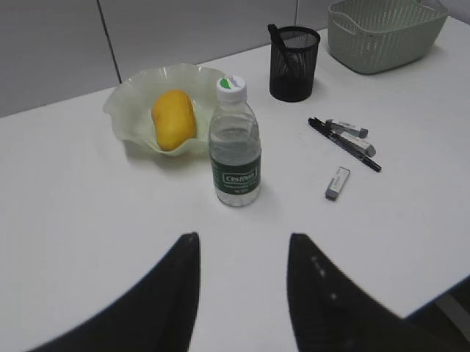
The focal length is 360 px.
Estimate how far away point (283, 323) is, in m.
0.357
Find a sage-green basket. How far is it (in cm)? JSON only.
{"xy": [376, 36], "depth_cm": 61.9}
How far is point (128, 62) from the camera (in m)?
0.654
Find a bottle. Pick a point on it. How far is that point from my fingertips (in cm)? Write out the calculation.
Where the fingertips would meet: at (243, 269), depth ≈ 12.0 cm
Bottle: at (233, 132), depth ≈ 38.7 cm
Ahead = object depth − fingertip depth = 38.7 − 12.0 = 26.7 cm
Right of the fingertips ≈ -0.4 cm
Down from the fingertips ≈ -6.9 cm
Distance = √(ahead² + right² + down²) = √(26.7² + (-0.4)² + (-6.9)²) = 27.6 cm
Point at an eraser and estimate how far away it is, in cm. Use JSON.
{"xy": [336, 183], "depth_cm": 47.5}
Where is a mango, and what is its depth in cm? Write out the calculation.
Pixel: (172, 110)
Edges: (154, 123), (193, 115)
Span in pixels = √((193 − 154)² + (123 − 115)²) = 40 px
Real span ≈ 5.9 cm
Distance from the camera = focal length × real span / span in pixels = 360 × 5.9 / 40 = 53.1 cm
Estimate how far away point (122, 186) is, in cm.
49.2
